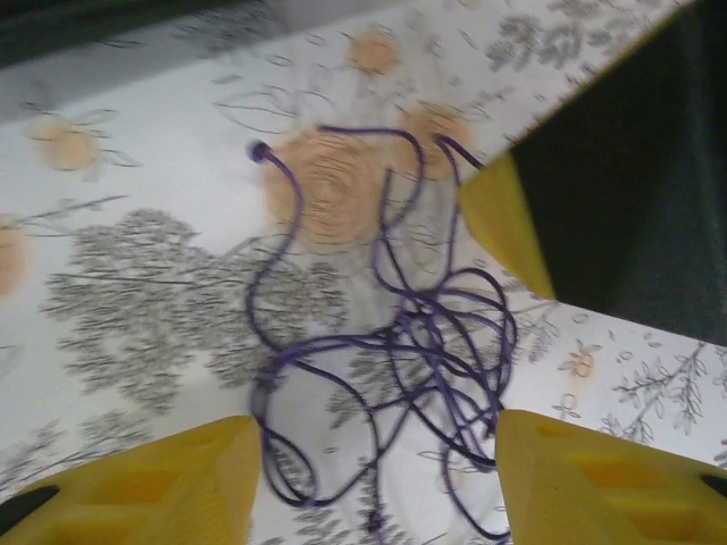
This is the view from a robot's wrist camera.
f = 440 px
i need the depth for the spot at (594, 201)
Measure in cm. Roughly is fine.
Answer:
8 centimetres from the camera.
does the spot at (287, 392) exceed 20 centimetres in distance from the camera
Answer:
no
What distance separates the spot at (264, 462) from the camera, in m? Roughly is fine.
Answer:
About 0.13 metres.
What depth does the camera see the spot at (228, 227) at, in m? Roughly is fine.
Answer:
0.14 metres, roughly.
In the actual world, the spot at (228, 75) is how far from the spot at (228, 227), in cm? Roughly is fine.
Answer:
About 5 centimetres, straight-line.
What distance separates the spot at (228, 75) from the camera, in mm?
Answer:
The spot at (228, 75) sits about 145 millimetres away.
